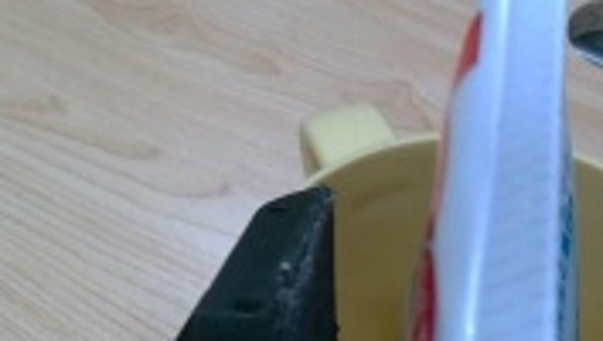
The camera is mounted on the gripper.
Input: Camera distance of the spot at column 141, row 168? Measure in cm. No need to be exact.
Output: Depth: 28 cm.
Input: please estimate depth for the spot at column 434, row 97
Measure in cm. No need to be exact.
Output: Looks like 28 cm.
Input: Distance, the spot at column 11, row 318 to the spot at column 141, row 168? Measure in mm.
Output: Just about 66 mm.
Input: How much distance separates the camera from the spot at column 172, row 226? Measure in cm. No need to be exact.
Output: Approximately 26 cm.
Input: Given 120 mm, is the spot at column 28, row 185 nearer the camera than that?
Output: No.
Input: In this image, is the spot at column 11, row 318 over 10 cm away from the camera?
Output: Yes.
